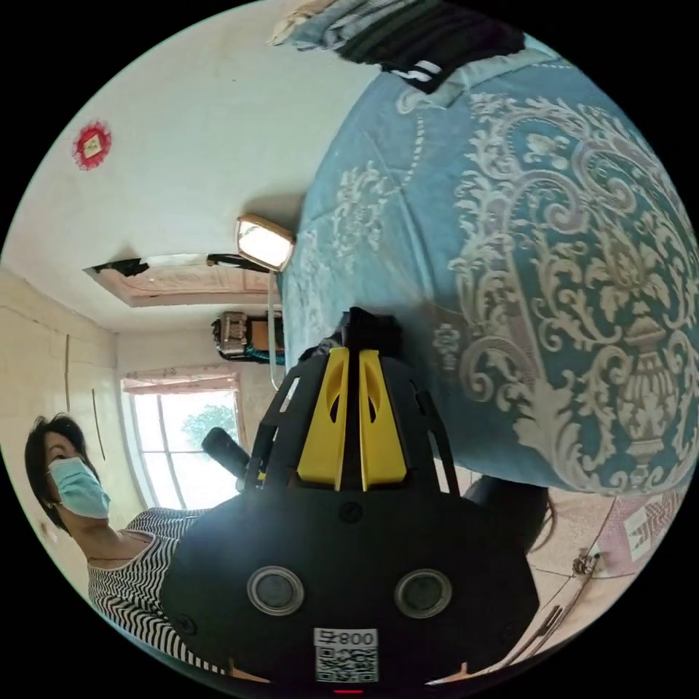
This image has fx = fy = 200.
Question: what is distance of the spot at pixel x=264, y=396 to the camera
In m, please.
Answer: 3.793

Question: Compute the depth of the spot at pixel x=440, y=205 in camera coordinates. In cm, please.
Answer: 26.8

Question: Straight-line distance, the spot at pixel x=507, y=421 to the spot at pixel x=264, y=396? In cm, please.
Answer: 414.2

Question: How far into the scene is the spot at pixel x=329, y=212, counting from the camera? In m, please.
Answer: 0.678

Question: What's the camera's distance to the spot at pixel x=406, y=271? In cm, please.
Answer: 36.3

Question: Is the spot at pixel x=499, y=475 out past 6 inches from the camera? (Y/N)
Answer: Y.

